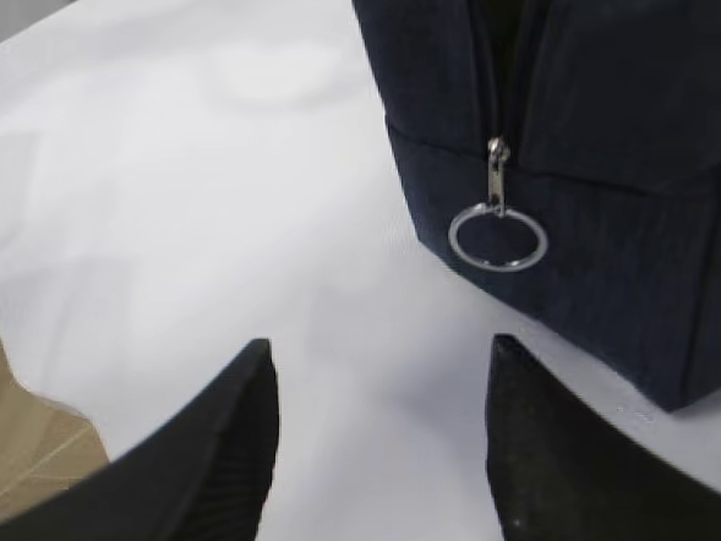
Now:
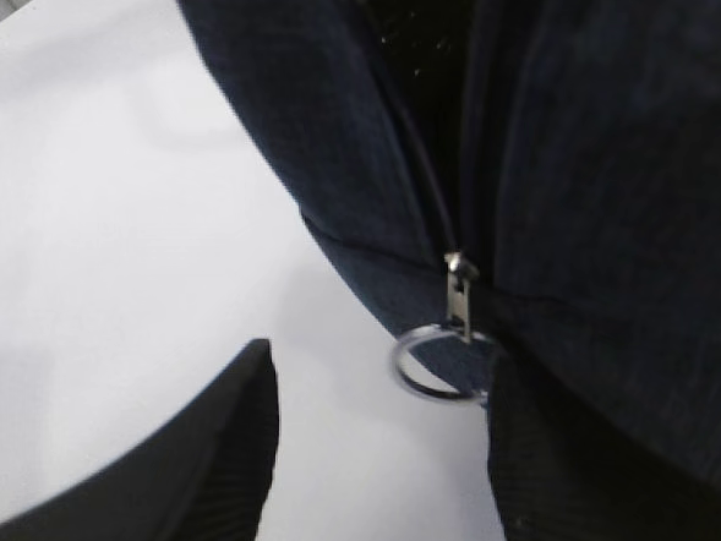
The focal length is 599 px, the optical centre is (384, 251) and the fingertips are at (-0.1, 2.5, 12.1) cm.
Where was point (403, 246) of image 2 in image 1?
[459, 139]
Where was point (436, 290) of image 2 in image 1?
[479, 174]
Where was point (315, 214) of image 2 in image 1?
[399, 119]
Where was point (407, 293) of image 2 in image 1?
[456, 179]
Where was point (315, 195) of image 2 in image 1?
[404, 99]
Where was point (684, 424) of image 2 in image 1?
[634, 266]
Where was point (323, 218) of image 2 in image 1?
[404, 122]
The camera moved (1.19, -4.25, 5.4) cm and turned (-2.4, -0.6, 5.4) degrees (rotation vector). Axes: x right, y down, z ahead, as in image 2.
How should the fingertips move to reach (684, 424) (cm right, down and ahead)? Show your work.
Same point in image 1: (634, 266)
Lens distortion: small
Without the rotation = (634, 266) rotated by (2.4, 0.6, -5.4) degrees = (641, 217)
Shift in y = 217 - 424 = -207 px
Pixels from centre = 217 - 251 = -34 px
Depth = (focal length * move down - pixels from centre * move ahead) / shift = (599 * (-4.25) - (-34) * 5.4) / (-207) = (-2545.75 - (-183.6)) / (-207) = -2362.15 / (-207) = 11.4 cm
Right of the camera = (x - centre x) * depth / focal length = (684 - 384) * 11.4 / 599 = 5.7 cm
Down from the camera = (y - centre y) * depth / focal length = (424 - 251) * 11.4 / 599 = 3.3 cm
From the fingertips = (right, down, depth) - fingertips = (5.7, 3.3, 11.4) - (-0.1, 2.5, 12.1) = (5.8, 0.8, -0.7) cm
If I closed now, would that point be between the fingertips? no
